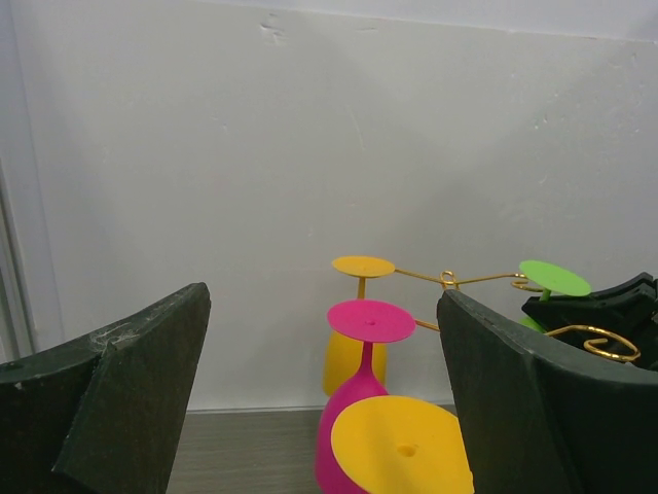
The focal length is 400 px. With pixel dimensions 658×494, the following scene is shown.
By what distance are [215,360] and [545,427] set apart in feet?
2.05

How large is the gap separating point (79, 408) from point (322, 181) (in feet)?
1.70

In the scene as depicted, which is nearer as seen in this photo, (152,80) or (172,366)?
(172,366)

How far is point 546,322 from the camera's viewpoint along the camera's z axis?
1.447 feet

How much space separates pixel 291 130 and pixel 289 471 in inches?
18.15

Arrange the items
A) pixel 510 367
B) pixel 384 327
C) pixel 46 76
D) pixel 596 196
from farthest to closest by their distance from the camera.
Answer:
pixel 596 196
pixel 46 76
pixel 384 327
pixel 510 367

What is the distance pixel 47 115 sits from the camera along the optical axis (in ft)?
1.67

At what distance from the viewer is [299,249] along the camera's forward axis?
23.68 inches

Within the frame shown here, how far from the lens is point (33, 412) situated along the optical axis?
0.200ft

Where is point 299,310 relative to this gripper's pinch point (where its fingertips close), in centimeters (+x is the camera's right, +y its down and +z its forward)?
(-4.4, 8.0, 48.2)

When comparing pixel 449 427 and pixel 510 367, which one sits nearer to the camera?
pixel 510 367

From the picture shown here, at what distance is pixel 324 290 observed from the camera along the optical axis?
0.63m

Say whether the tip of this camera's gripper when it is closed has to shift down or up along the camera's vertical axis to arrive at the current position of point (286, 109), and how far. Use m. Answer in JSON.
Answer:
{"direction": "up", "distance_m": 0.203}

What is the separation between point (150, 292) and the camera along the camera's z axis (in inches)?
23.50

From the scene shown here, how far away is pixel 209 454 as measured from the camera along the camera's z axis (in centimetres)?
56.0

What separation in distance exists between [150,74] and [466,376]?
539 mm

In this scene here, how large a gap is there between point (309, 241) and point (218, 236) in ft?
0.43

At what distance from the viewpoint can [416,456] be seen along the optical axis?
19.5 centimetres

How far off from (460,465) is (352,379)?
176mm

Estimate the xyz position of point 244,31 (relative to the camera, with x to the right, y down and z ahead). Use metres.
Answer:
(-0.108, -0.275, 0.507)

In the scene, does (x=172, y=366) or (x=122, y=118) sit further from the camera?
(x=122, y=118)

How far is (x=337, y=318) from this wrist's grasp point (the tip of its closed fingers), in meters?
0.20

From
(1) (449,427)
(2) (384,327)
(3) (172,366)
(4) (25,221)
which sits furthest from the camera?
(4) (25,221)

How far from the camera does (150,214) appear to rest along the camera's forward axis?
0.56m

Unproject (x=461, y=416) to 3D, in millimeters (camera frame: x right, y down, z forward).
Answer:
(41, 52, 125)

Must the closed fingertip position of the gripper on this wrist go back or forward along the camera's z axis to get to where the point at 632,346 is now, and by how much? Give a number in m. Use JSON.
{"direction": "forward", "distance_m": 0.217}

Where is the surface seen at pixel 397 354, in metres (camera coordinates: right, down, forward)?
(0.114, 0.178, 0.675)
